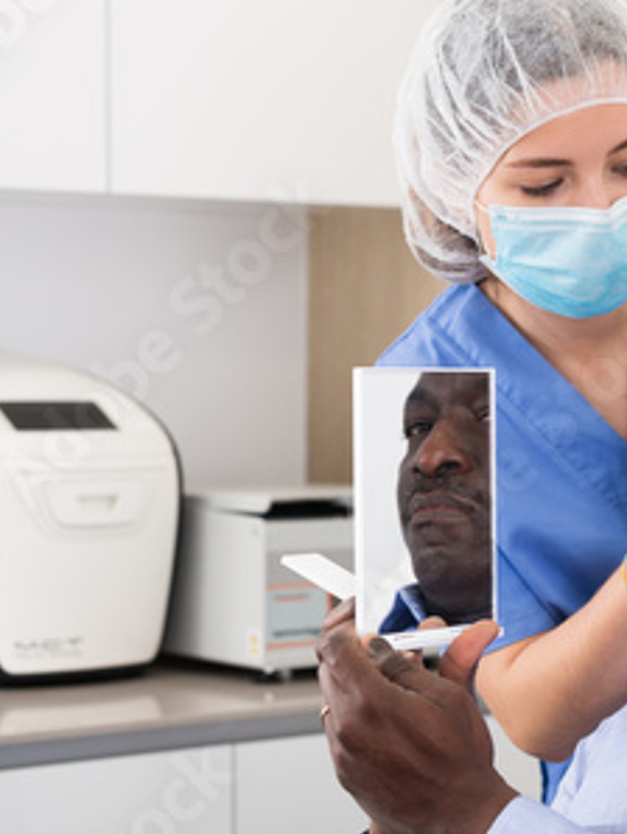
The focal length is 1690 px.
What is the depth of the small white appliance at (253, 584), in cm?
251.6
